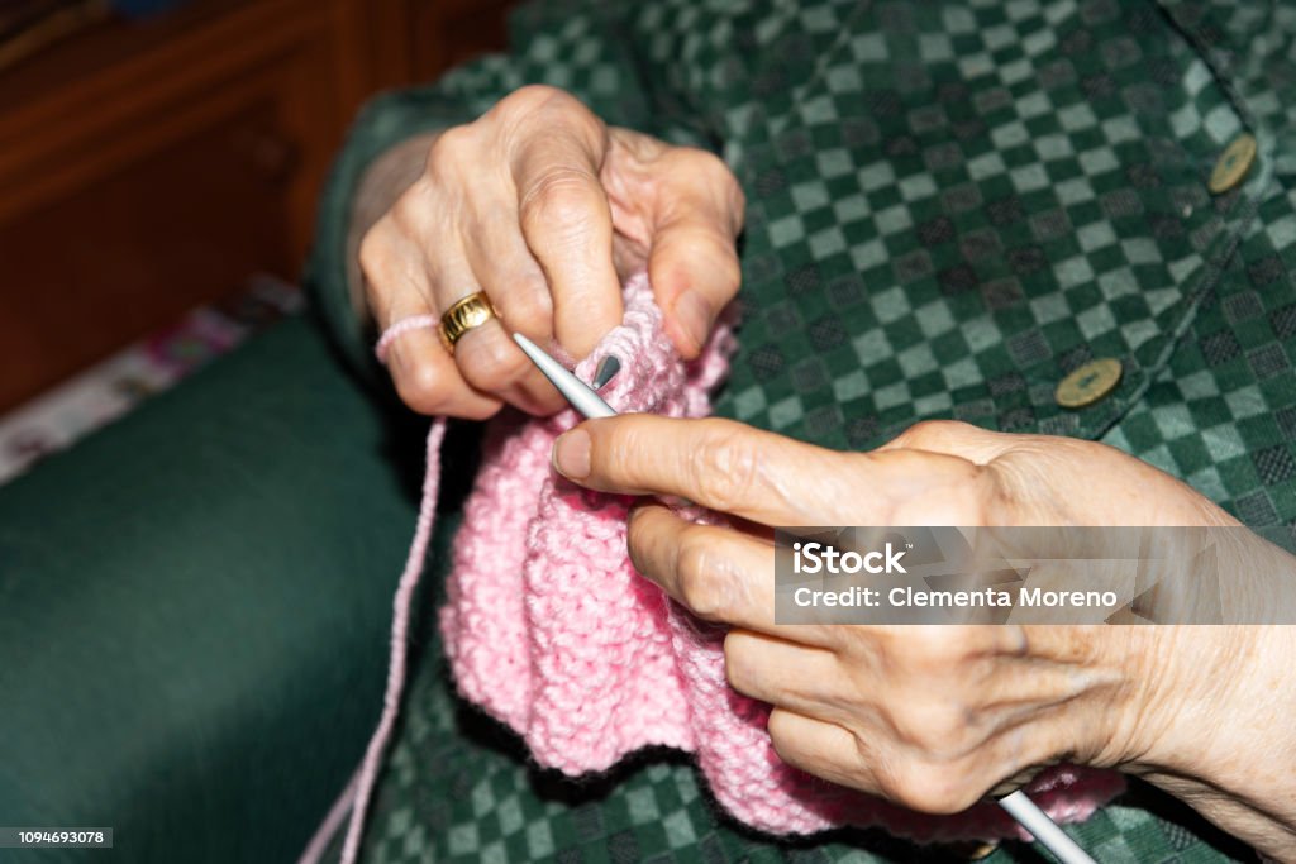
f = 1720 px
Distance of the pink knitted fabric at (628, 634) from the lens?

42.5 cm

